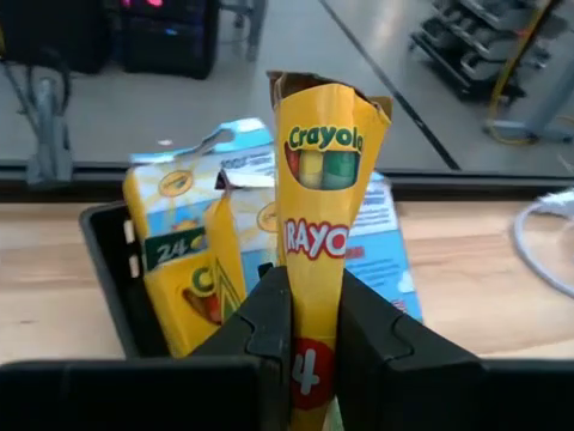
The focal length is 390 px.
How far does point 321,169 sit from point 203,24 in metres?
2.209

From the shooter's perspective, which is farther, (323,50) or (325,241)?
(323,50)

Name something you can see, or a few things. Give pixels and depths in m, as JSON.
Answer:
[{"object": "yellow Crayola crayon box", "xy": [319, 205], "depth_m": 0.083}]

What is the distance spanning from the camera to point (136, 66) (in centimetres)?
207.5

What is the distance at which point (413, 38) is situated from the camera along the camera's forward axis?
3.290 metres

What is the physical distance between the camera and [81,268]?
213mm

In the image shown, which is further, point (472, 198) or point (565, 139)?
point (565, 139)

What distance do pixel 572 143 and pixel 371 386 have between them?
3221 millimetres

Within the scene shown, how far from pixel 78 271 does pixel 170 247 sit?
0.092m

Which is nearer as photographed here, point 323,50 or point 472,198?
point 472,198

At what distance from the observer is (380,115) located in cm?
9.2

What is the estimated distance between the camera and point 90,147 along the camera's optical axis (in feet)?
5.122

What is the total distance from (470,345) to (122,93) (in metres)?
2.031

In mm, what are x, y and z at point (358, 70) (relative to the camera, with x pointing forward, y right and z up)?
(2762, 501, 1027)

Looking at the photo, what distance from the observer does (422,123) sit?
236.8 centimetres

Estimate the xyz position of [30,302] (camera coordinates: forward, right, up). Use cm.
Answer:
(19.3, -13.2, -4.5)

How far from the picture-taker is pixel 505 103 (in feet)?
9.257

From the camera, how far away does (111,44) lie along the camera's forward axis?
204.6cm
